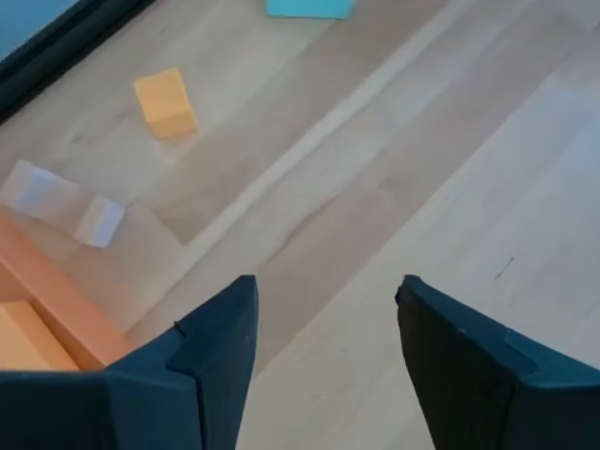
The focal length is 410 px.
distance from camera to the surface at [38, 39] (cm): 26.5
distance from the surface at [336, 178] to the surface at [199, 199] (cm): 9.8
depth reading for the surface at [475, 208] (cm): 29.8
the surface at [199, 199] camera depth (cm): 27.9
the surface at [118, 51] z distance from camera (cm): 28.8
